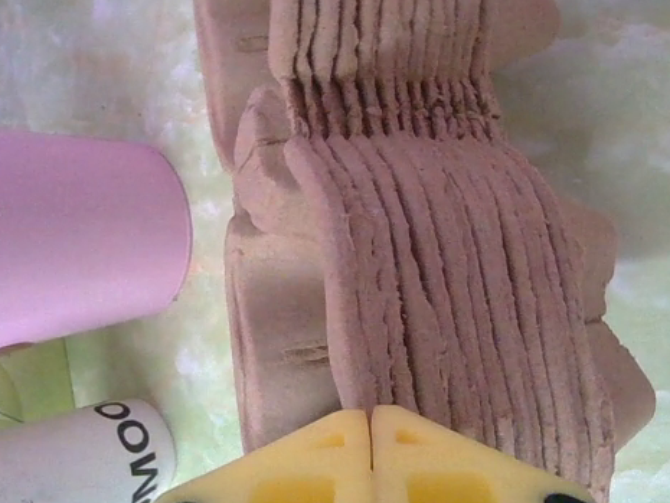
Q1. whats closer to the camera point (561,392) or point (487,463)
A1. Point (487,463).

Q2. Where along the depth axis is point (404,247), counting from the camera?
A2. 4.2 inches.

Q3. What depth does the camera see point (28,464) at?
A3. 10.7 inches.

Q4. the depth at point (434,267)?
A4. 4.3 inches.

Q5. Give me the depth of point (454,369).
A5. 4.4 inches.

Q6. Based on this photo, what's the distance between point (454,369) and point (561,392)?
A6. 1.1 inches.

